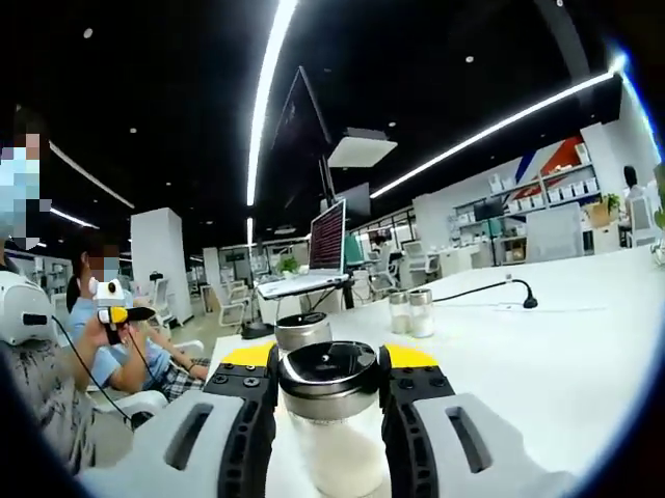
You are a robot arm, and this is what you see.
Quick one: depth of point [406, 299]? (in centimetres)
From where the picture was taken, point [406, 299] is about 40.9 centimetres away.
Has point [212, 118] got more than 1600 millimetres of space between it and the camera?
Yes
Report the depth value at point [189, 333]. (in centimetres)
The z-distance from the camera to point [189, 333] is 287.8 centimetres.
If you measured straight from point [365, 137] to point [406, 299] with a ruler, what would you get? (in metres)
Going straight from point [365, 137] to point [406, 299] covers 2.994 metres.
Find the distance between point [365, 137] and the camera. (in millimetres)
From the viewpoint of this photo, point [365, 137] is 2851 millimetres away.
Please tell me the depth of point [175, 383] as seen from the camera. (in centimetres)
The depth of point [175, 383] is 50.3 centimetres.
